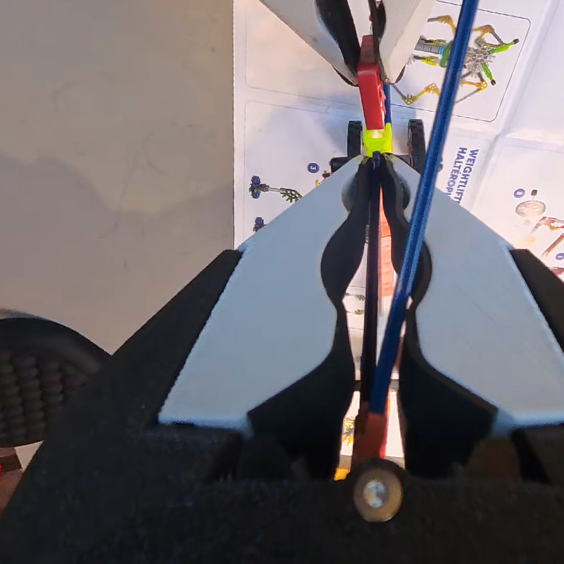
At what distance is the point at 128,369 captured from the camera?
8.1 centimetres

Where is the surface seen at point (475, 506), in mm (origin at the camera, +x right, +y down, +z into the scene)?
(23, 25, 52)

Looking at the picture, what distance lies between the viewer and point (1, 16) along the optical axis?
224 millimetres

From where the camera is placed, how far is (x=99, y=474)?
6.9 cm

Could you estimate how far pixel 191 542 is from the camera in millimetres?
57

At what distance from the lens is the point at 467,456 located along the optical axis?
0.07m

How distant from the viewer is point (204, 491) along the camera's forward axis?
60 mm

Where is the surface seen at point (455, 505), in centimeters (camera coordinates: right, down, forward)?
(2.1, 2.5, 5.3)

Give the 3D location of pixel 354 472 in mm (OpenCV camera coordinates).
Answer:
(10, 22, 57)

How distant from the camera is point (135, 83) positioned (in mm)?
237

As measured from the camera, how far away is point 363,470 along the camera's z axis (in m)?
0.06

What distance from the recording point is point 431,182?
0.309ft
